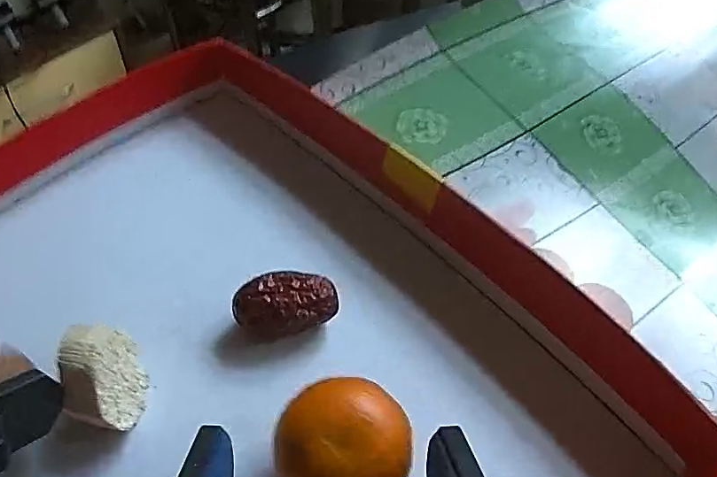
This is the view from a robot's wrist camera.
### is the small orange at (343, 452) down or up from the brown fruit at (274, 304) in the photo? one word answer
down

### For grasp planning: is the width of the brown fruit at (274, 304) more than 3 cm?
no

